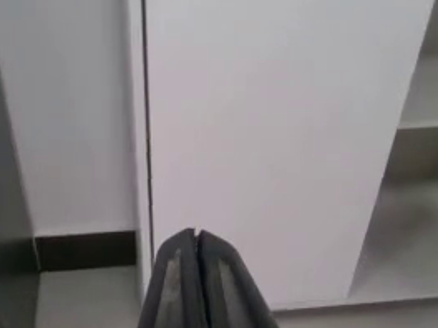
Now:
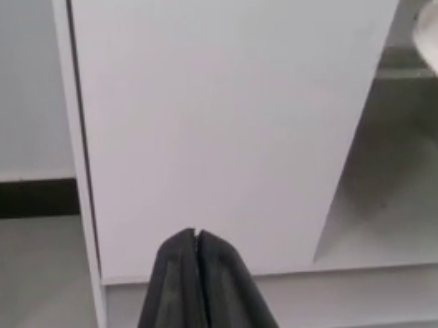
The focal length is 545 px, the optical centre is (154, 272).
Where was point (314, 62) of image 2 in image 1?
[346, 112]
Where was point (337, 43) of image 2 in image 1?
[365, 96]
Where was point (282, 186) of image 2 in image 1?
[320, 223]
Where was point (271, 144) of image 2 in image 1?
[309, 185]
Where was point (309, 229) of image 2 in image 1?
[344, 264]
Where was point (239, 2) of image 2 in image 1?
[283, 64]
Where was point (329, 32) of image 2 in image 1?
[358, 87]
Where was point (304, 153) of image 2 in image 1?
[338, 192]
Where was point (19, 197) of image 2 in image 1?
[66, 251]
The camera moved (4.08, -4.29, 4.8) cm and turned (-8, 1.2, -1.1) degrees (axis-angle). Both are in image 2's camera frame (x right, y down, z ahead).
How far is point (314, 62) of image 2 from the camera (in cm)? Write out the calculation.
In image 1: (346, 112)
Lens distortion: small
Without the rotation = (346, 112) rotated by (8, -1.2, 1.1) degrees = (347, 31)
Parallax in x = 347 - 314 = 33 px
Pixels from centre = 347 - 154 = 193 px
Depth = (focal length * move right - pixels from centre * move ahead) / parallax = (545 * 4.08 - 193 * 4.8) / 33 = (2223.6 - 926.4) / 33 = 1297.2 / 33 = 39.3 cm
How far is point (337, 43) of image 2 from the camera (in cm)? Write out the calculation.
In image 1: (365, 96)
Lens distortion: small
Without the rotation = (365, 96) rotated by (8, -1.2, 1.1) degrees = (368, 14)
Parallax in x = 368 - 337 = 31 px
Pixels from centre = 368 - 154 = 214 px
Depth = (focal length * move right - pixels from centre * move ahead) / parallax = (545 * 4.08 - 214 * 4.8) / 31 = (2223.6 - 1027.2) / 31 = 1196.4 / 31 = 38.6 cm
